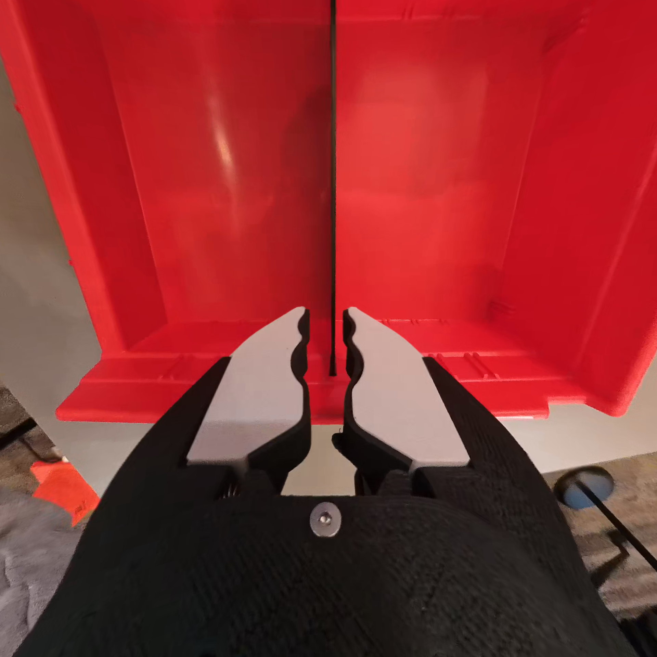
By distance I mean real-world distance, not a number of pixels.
The point at (140, 85) and the point at (129, 216) are 0.076m apart.
Looking through the camera, the red bin seen at (444, 178) is about 0.184m away.
Measured from the camera, the point at (531, 427) is 0.263m away.
The point at (140, 85) lies at roughly 0.166m from the camera.
The direct distance between the point at (158, 190) and the red bin seen at (444, 178) works out to 0.193m.
